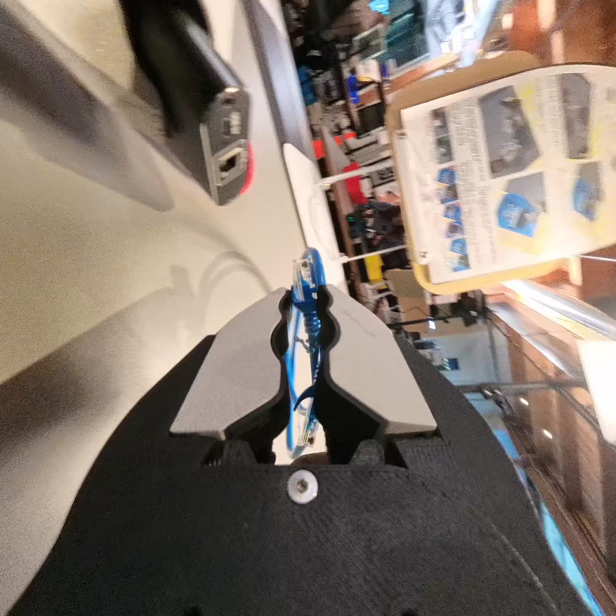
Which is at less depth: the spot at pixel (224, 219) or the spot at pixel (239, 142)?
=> the spot at pixel (239, 142)
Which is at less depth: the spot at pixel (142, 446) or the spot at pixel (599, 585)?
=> the spot at pixel (142, 446)
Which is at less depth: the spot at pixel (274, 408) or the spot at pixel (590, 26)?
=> the spot at pixel (274, 408)
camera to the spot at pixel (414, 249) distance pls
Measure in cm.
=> 43.8 cm
